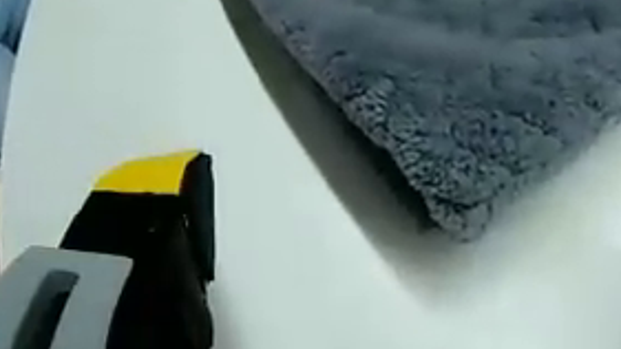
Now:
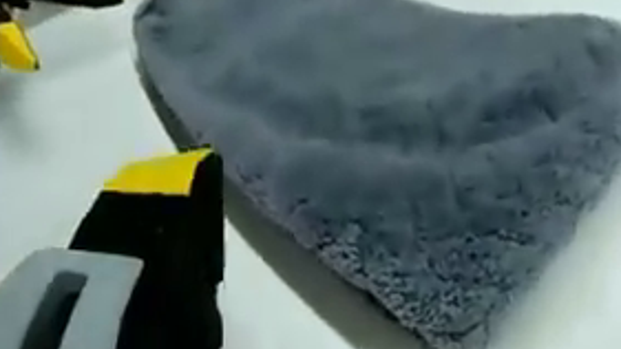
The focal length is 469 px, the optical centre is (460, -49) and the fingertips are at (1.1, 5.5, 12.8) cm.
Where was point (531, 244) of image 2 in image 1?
[552, 136]
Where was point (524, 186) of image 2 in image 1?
[558, 76]
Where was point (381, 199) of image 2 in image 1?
[417, 65]
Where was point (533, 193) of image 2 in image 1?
[565, 85]
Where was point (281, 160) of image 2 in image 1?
[326, 20]
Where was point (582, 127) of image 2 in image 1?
out of view
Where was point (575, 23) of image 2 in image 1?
out of view
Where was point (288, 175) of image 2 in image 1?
[331, 32]
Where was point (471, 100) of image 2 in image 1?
[523, 2]
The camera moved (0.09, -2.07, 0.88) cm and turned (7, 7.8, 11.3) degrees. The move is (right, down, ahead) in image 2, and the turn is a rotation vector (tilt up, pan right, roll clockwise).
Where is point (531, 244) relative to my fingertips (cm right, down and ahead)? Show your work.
Match in image 1: (552, 136)
Lens distortion: too large to triangulate
Depth: about 11.9 cm
Right of the camera: about 2.1 cm
Down from the camera: about 8.7 cm
Offset = (right, down, depth) - fingertips = (2.1, 8.7, 11.9) - (1.1, 5.5, 12.8) = (1.0, 3.2, -0.9) cm
Between the fingers? no
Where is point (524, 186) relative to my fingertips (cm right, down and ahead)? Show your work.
Match in image 1: (558, 76)
Lens distortion: too large to triangulate
Depth: about 13.6 cm
Right of the camera: about 2.0 cm
Down from the camera: about 7.5 cm
Offset = (right, down, depth) - fingertips = (2.0, 7.5, 13.6) - (1.1, 5.5, 12.8) = (0.9, 2.0, 0.8) cm
Between the fingers? no
